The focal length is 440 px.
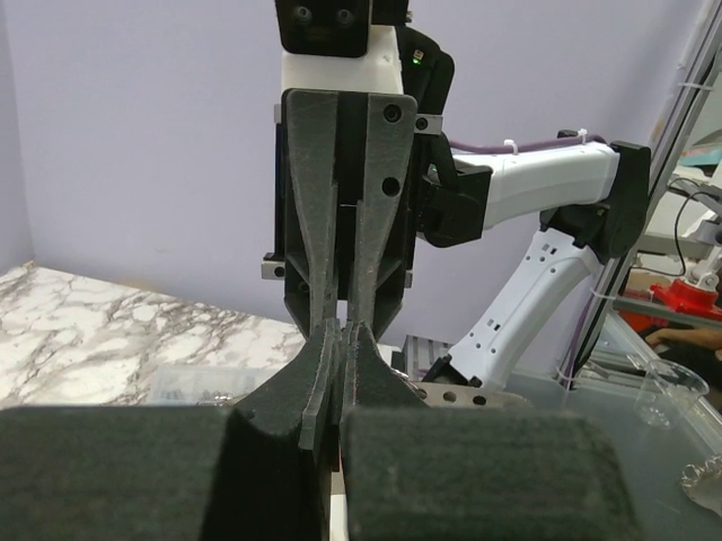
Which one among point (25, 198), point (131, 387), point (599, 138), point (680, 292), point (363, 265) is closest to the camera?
point (363, 265)

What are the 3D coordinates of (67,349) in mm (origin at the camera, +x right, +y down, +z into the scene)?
(-432, 107, 635)

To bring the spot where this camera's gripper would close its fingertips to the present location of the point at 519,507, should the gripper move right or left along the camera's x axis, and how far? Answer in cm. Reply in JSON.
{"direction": "right", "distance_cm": 1.7}

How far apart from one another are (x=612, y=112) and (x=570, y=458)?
76.6cm

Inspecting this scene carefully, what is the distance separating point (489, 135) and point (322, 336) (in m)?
0.644

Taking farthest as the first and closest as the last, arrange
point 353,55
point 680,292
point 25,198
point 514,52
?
point 680,292
point 25,198
point 514,52
point 353,55

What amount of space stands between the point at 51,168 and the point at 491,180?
2.629ft

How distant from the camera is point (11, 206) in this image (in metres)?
0.781

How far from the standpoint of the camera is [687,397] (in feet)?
2.680

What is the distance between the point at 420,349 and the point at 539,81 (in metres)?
0.483

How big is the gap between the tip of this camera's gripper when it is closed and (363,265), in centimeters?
3.1

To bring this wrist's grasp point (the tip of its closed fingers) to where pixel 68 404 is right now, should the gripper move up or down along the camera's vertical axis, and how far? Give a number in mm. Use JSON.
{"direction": "down", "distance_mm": 141}

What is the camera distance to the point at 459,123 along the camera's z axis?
685mm

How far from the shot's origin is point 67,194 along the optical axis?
2.633 ft

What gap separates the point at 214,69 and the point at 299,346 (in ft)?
1.549

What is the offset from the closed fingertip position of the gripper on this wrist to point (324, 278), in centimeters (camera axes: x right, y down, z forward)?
(-0.8, -1.8, 1.8)

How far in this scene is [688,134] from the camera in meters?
0.624

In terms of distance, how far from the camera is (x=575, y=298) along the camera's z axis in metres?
0.769

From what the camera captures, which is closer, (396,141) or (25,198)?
(396,141)

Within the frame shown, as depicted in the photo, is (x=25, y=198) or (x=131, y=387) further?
(x=25, y=198)

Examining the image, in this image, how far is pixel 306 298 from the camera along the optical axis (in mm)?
212

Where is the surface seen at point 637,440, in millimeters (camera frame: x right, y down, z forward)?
(437, 263, 700)

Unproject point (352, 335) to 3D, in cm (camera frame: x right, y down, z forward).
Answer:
(-0.4, 1.7, 12.7)

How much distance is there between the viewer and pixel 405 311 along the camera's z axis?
838 millimetres

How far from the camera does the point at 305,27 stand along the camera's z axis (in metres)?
0.192

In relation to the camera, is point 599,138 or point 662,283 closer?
point 599,138

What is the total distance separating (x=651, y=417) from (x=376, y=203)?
803mm
